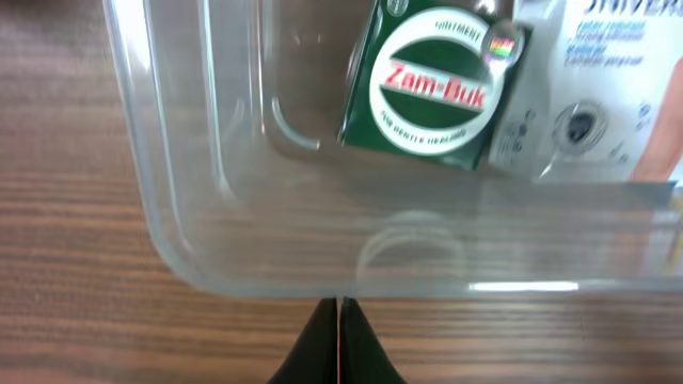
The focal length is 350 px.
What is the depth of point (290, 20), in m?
0.155
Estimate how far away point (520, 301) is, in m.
0.219
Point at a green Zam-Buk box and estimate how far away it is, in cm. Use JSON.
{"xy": [442, 49], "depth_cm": 13.3}
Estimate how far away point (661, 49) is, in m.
0.126
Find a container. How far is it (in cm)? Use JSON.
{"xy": [290, 217], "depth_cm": 18.7}
